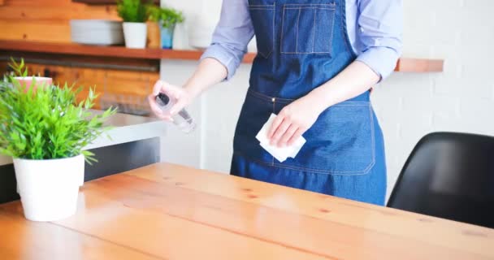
<question>Jaw opening for the shirt cuff at 380,60, in meters?</question>
<answer>0.10</answer>
<question>depth of the shirt cuff at 380,60
[meters]</question>
<answer>2.12</answer>
<question>Let me know the depth of the white pot at 49,187. [meters]</question>
<answer>1.63</answer>
<question>Do you know how wide the white cloth is, in meters?</question>
<answer>0.10</answer>
<question>Verify: width of the white pot at 49,187 > 0.3 meters?</question>
<answer>Nope</answer>
<question>How far from the camera would you say the white cloth is, in meters?</question>
<answer>2.07</answer>
<question>How much is the distance from the white cloth at 275,149 to the white pot at 49,187, in meters?</question>
<answer>0.64</answer>
